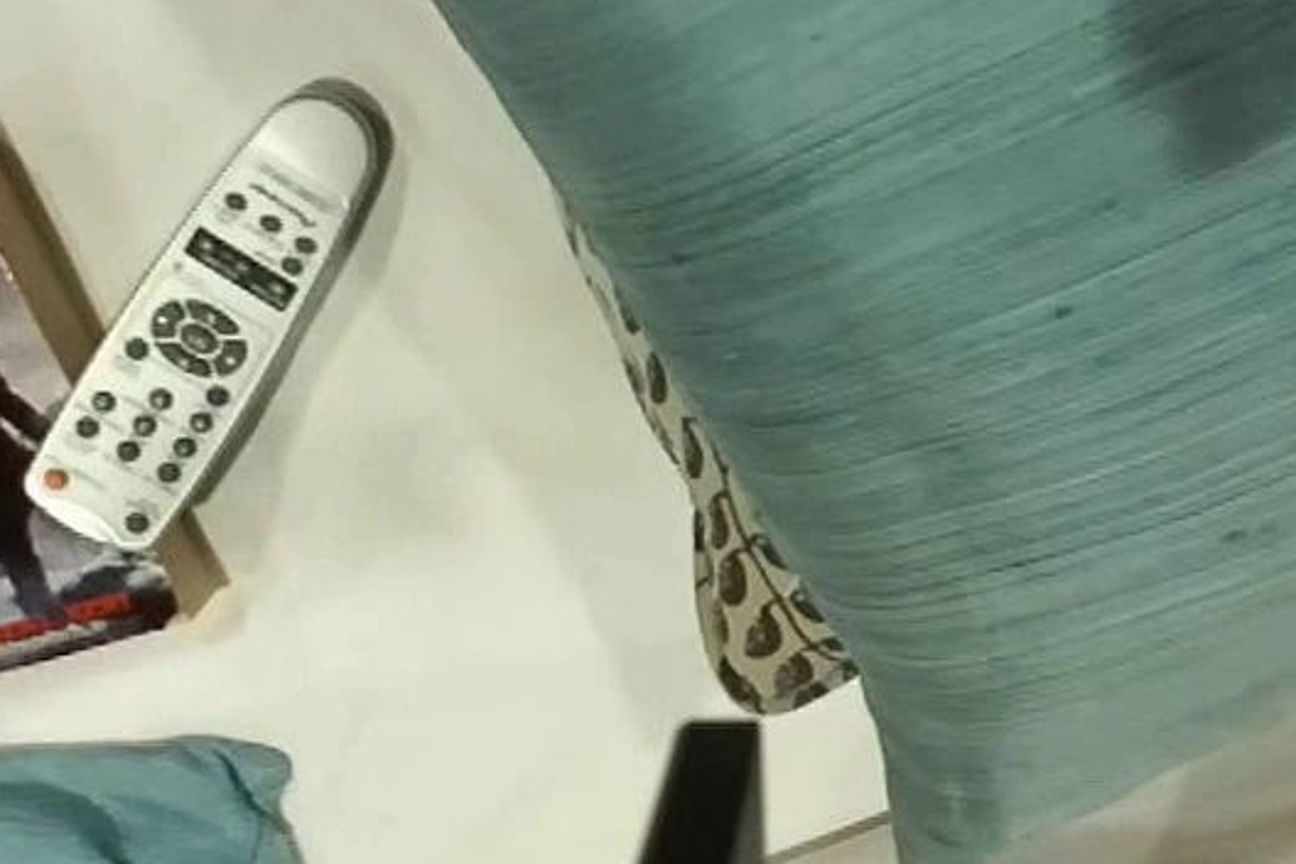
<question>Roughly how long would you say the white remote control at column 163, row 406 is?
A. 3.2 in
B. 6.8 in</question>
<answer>B</answer>
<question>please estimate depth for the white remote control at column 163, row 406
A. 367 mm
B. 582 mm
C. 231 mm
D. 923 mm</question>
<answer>B</answer>
